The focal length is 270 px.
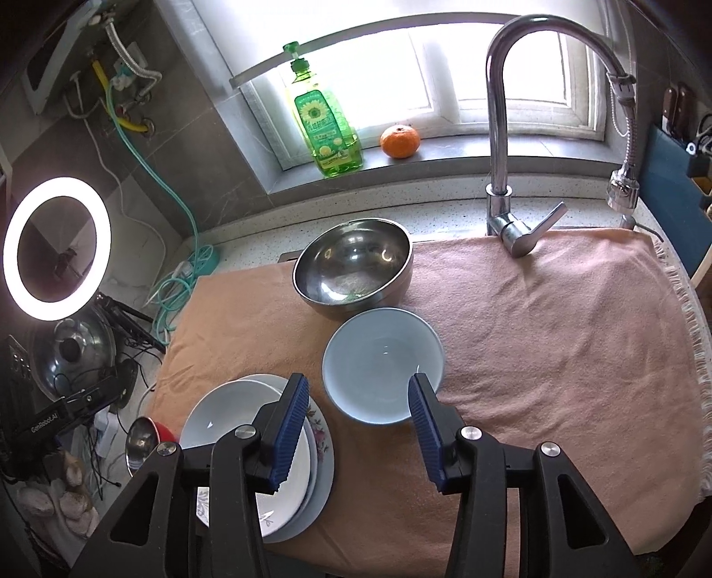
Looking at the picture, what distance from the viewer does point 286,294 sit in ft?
1.354

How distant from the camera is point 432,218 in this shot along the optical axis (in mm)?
467

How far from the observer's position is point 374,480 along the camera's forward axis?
23.1 cm

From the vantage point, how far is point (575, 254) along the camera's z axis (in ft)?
0.949

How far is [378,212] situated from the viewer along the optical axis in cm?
52.1

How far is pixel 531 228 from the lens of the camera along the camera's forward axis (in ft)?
0.950

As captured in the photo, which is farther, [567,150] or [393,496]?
[567,150]

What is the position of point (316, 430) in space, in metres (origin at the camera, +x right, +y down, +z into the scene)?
(-0.041, 0.122, 0.257)

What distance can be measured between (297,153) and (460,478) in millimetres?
679

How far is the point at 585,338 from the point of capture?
0.231 m

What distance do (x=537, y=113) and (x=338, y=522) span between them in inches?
30.81

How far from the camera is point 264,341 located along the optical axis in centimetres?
37.3

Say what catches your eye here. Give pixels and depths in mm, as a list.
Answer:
- blue bowl (383, 369): 269 mm

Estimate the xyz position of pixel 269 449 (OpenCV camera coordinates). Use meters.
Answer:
(-0.026, 0.041, 0.070)

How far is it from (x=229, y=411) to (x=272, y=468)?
0.269 metres

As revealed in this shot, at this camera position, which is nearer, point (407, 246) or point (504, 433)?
point (504, 433)

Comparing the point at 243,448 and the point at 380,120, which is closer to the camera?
the point at 243,448

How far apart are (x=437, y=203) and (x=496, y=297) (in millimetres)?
265
